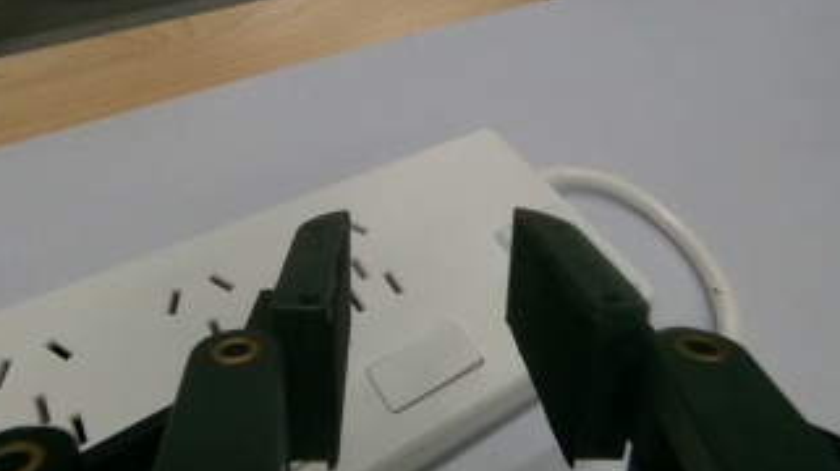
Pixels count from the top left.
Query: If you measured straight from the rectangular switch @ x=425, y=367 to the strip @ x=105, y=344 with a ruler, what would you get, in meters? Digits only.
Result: 0.084
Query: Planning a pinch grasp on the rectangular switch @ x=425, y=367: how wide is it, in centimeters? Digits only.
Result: 1.3
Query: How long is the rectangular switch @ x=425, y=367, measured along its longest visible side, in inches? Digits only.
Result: 1.2
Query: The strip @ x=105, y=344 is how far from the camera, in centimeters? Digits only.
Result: 14.8
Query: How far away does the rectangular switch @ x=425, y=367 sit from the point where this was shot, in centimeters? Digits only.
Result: 14.9
